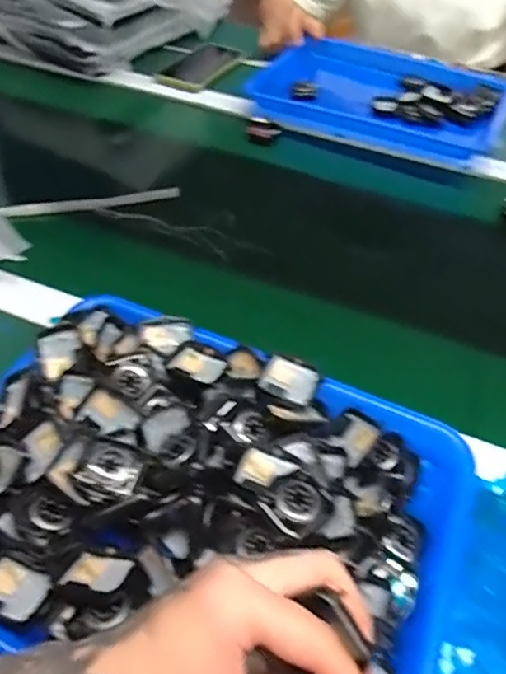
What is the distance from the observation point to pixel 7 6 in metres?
0.809

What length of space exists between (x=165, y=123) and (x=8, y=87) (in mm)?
256

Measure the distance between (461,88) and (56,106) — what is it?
0.632 meters

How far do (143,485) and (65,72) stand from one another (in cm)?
68.5

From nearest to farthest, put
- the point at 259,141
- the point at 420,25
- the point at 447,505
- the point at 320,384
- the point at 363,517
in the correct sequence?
the point at 363,517 < the point at 447,505 < the point at 320,384 < the point at 259,141 < the point at 420,25

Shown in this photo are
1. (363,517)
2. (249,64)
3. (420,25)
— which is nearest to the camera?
(363,517)

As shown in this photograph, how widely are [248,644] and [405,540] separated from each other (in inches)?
6.85

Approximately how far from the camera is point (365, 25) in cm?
101.6

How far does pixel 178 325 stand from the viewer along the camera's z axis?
1.496 feet

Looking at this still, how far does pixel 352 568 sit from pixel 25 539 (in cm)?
18.5

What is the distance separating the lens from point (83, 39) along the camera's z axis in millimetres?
768

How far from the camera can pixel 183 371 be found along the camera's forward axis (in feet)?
1.379

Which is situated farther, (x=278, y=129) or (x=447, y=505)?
(x=278, y=129)

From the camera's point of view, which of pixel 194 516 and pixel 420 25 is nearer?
pixel 194 516

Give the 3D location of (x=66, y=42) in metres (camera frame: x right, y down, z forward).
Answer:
(-0.260, -0.411, 0.770)

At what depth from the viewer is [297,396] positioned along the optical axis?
417mm

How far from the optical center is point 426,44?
0.975m

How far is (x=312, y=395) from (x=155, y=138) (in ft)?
2.243

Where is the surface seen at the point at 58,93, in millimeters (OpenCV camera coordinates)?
(-310, -389, 886)

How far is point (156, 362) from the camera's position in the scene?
426mm

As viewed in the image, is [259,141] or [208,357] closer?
[208,357]

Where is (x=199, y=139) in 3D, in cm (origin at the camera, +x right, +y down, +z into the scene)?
(-9.2, -34.1, 96.4)

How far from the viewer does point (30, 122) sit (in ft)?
3.227
